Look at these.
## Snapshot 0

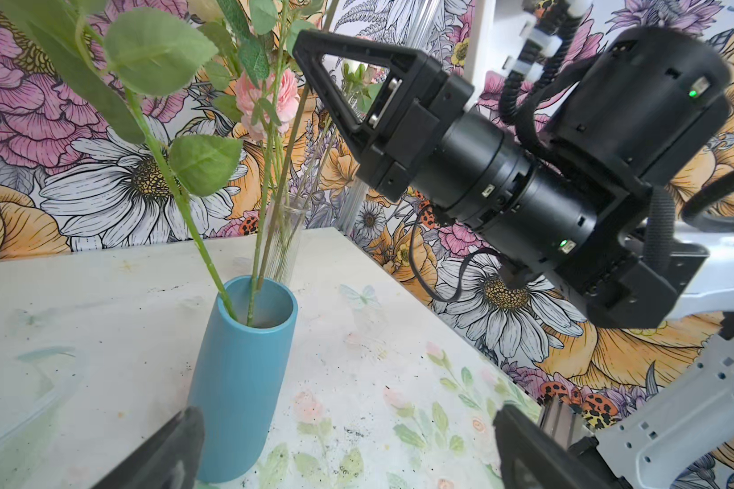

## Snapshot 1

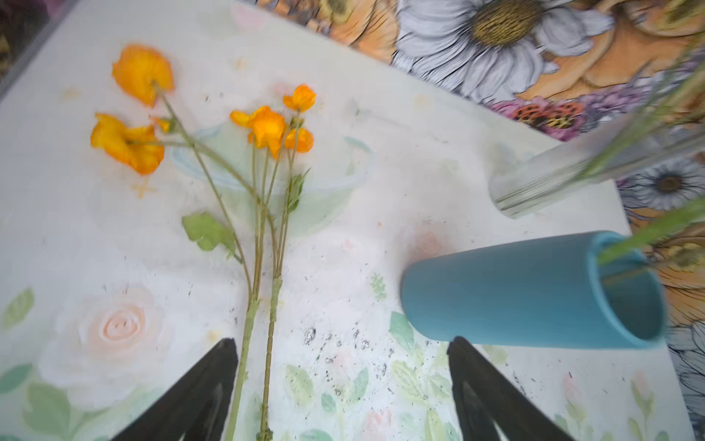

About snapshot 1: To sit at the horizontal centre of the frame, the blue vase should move left.
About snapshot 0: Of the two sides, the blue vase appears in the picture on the left.
